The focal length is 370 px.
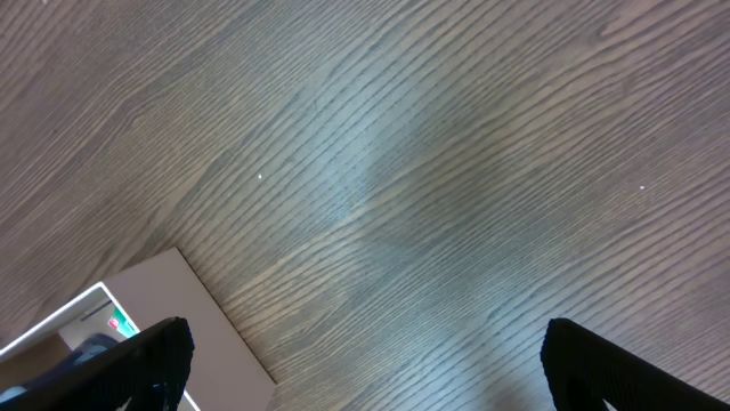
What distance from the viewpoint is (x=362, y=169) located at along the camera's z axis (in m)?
0.357

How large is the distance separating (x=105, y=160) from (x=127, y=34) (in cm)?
12.8

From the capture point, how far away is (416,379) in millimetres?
387

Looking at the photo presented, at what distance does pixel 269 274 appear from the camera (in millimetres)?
384

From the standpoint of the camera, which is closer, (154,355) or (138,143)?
(154,355)

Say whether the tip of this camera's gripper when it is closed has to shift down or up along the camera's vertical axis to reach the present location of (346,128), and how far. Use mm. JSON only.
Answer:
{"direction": "up", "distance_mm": 107}

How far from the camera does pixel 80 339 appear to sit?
0.414 m

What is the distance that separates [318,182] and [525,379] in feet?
0.952

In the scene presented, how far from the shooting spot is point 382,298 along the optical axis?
37.7cm

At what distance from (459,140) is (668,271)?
23.3 cm

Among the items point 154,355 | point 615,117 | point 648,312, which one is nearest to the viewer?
point 154,355

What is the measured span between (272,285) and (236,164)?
0.425ft

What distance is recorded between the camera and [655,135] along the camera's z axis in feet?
1.071

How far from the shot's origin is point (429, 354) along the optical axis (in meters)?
0.381

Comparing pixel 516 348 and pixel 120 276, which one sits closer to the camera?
pixel 120 276

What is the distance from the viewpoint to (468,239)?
358mm

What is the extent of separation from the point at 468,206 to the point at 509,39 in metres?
0.153

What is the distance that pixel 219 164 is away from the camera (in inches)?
14.59

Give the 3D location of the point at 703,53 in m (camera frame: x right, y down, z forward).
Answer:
(0.290, -0.128, 0.312)

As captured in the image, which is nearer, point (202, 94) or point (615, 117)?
point (615, 117)

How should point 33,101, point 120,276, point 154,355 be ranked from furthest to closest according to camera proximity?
point 33,101
point 120,276
point 154,355

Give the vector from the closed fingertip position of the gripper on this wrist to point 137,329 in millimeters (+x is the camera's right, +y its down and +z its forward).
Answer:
(-179, 65, 199)

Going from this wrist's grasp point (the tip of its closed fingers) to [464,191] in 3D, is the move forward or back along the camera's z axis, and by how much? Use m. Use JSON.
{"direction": "forward", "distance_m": 0.257}

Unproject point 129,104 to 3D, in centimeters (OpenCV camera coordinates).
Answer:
(-23.4, -10.0, 37.0)

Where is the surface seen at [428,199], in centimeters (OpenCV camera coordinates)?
(6.4, -0.5, 35.6)

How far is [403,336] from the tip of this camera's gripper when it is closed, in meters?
0.306

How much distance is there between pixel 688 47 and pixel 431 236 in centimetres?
27.2
